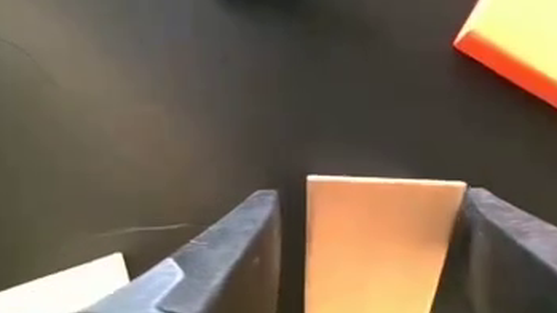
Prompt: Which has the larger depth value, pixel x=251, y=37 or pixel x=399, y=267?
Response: That's pixel x=251, y=37.

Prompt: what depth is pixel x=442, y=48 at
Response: I'd estimate 5.2in.

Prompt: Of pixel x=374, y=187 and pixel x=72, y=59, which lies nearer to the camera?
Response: I'd say pixel x=374, y=187.

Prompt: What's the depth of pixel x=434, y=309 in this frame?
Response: Roughly 5.1in.

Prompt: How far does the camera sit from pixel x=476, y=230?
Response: Its depth is about 3.7in.

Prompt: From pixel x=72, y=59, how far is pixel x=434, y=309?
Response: Looks like 4.4in.

